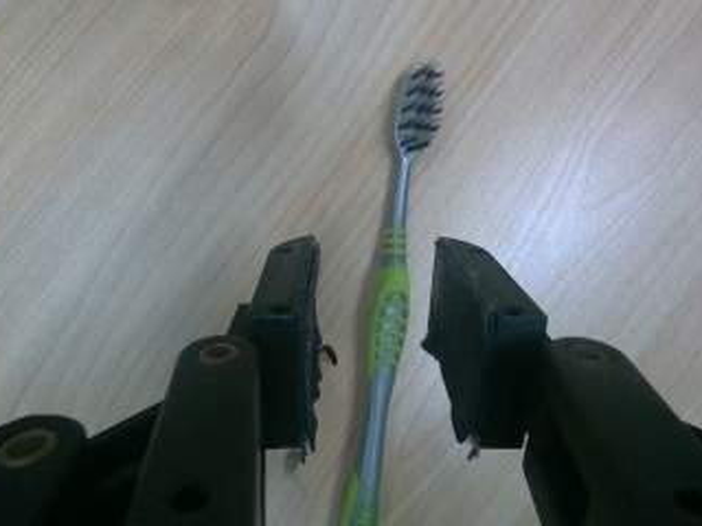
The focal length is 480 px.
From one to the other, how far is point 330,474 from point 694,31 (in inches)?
8.05

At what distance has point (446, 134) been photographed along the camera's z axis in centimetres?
17.0

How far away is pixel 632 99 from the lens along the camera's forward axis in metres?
0.17

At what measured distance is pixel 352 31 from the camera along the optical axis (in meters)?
0.17

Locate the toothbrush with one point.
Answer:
(391, 305)

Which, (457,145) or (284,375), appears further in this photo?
(457,145)

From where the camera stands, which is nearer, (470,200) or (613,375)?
(613,375)

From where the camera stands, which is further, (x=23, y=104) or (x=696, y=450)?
(x=23, y=104)

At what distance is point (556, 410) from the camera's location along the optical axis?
6.7cm

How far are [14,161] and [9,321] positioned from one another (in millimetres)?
56

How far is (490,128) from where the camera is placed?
0.17 m

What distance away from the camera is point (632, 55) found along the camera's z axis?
0.571ft

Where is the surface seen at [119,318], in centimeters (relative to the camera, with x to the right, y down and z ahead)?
(-8.1, 2.0, 16.2)

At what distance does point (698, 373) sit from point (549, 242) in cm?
7.1

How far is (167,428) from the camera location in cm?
5.7

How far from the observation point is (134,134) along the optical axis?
0.16 metres

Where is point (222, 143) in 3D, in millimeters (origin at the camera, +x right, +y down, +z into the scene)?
(-45, -42, 165)
